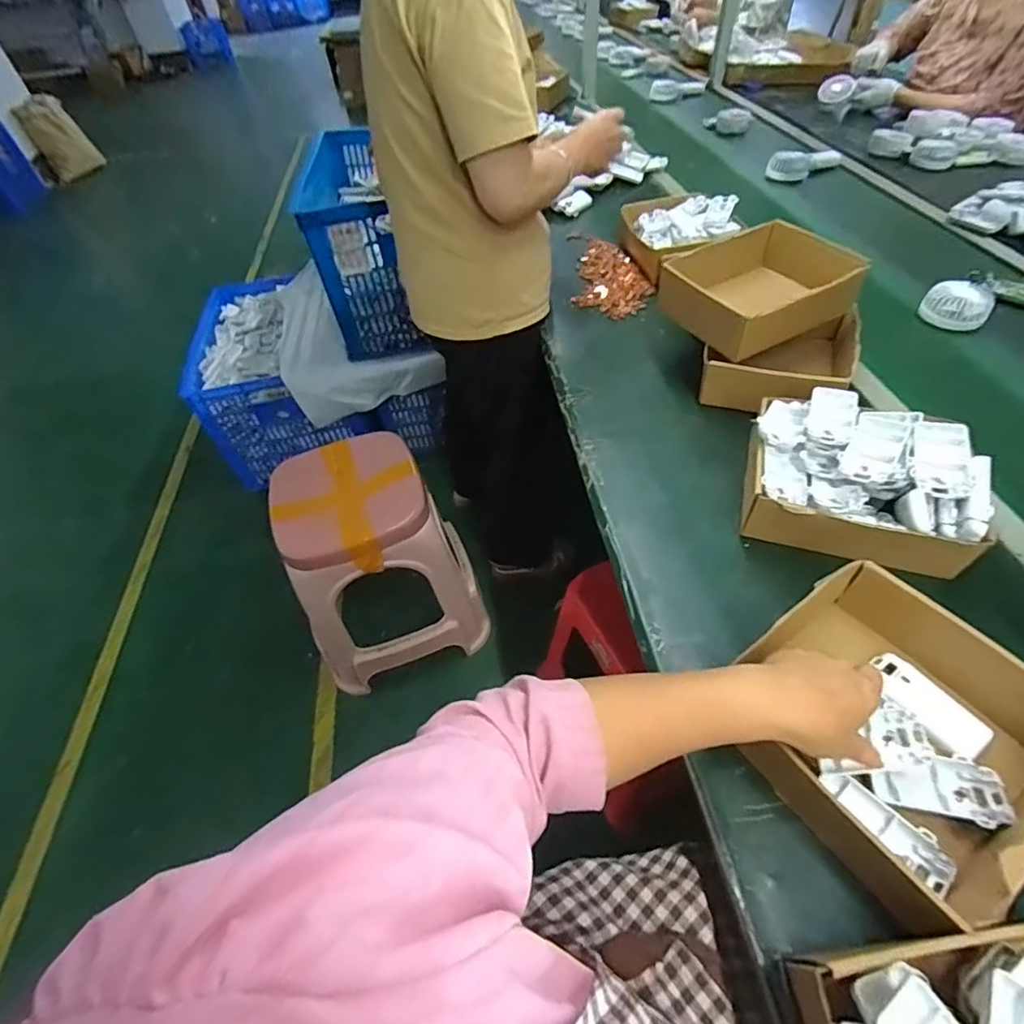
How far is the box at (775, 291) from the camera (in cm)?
73.9
